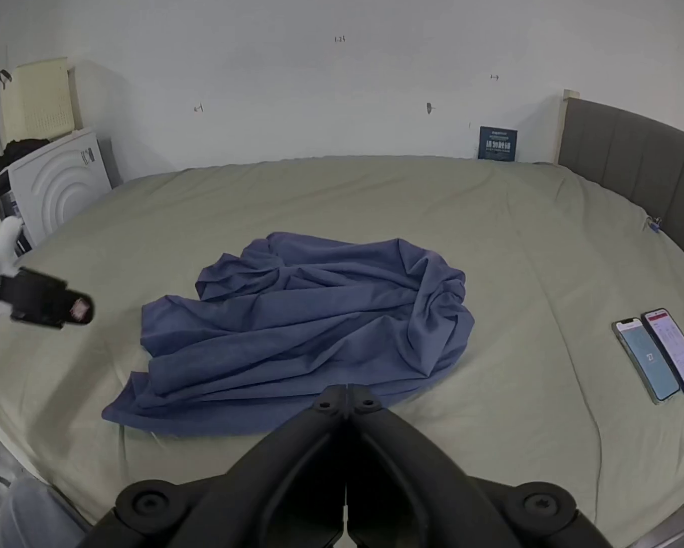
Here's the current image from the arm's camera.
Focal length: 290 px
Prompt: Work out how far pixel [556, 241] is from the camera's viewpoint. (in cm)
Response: 45.6

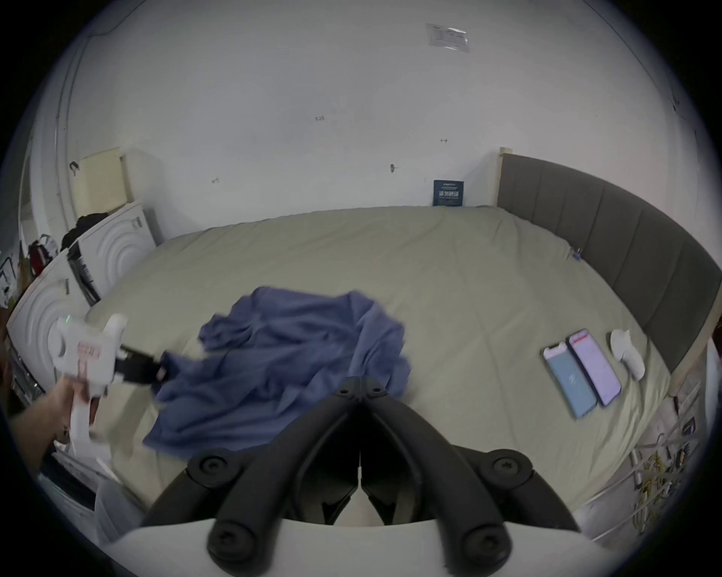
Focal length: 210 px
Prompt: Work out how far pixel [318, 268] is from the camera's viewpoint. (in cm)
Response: 52.4

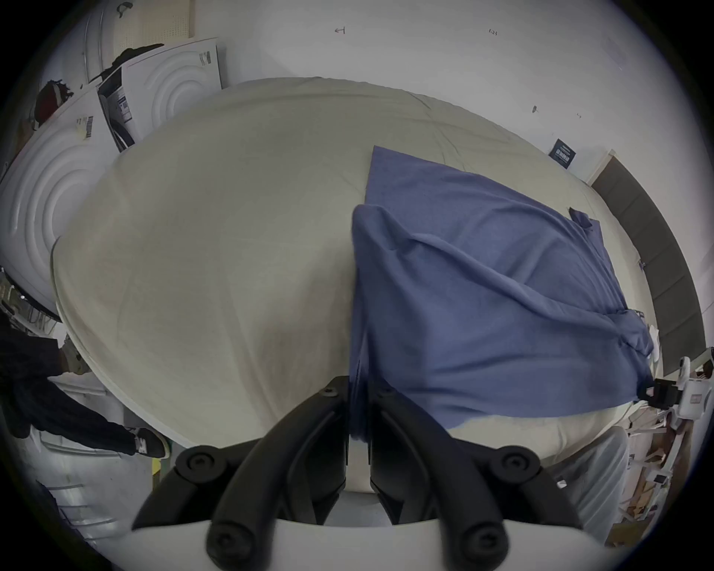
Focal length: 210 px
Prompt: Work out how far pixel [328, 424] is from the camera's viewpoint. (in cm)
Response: 6.8

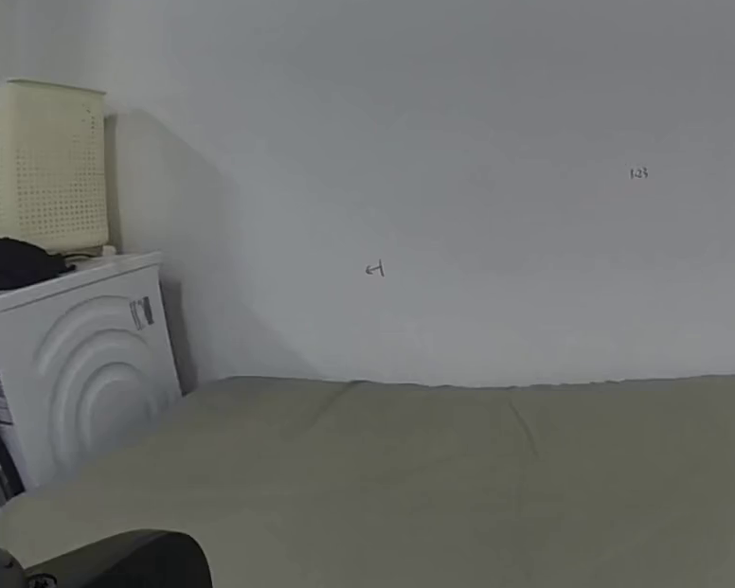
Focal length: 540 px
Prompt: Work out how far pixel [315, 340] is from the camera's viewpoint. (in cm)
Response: 146.4

